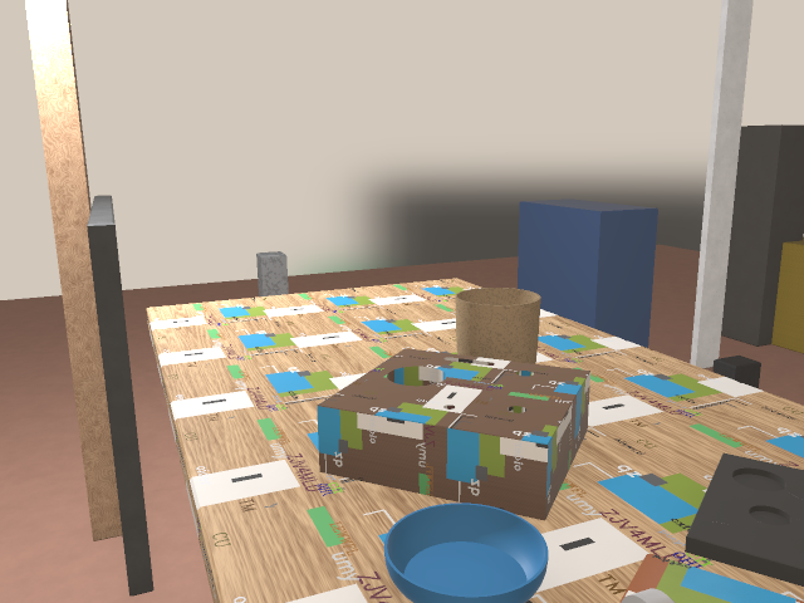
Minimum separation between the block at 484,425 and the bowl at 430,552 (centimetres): 3.7
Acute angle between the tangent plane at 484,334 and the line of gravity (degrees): 2
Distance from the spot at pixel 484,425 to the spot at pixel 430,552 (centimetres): 9.1
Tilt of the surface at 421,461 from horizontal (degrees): 90
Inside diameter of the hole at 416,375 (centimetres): 4.7
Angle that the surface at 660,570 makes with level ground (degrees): 0
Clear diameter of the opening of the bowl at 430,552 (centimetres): 8.1
